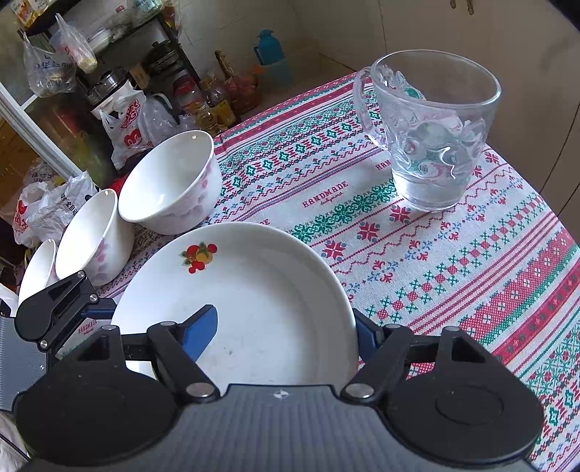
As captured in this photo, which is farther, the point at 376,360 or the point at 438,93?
the point at 438,93

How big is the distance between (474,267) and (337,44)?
1.394 m

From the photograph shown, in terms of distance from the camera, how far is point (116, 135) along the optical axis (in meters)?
1.041

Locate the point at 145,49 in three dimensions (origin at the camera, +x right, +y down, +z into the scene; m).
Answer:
(-0.768, -1.126, 1.074)

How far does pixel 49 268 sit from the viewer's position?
10.92 inches

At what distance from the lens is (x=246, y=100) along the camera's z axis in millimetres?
1267

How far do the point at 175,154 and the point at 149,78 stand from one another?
1315 mm

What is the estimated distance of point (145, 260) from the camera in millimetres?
248

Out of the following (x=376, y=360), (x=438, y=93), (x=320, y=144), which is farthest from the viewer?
(x=320, y=144)

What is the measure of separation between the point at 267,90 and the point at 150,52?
0.707 meters

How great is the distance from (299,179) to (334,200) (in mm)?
41

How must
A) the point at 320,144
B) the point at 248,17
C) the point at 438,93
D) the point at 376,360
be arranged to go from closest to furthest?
the point at 376,360 < the point at 438,93 < the point at 320,144 < the point at 248,17

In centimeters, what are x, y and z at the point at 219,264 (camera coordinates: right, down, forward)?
(-4.0, 1.0, 17.5)

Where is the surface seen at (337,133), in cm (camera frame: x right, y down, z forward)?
(5.7, -11.5, 24.8)

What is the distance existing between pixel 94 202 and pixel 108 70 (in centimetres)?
143.0

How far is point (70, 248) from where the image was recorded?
0.247 meters

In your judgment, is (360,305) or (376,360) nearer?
(376,360)

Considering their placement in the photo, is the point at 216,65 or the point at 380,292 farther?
the point at 216,65

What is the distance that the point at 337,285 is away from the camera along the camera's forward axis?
13.2 cm

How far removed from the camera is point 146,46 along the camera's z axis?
106.4 cm

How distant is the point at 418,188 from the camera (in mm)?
165

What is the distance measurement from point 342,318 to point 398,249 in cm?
7.8

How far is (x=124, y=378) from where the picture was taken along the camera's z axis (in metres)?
0.055
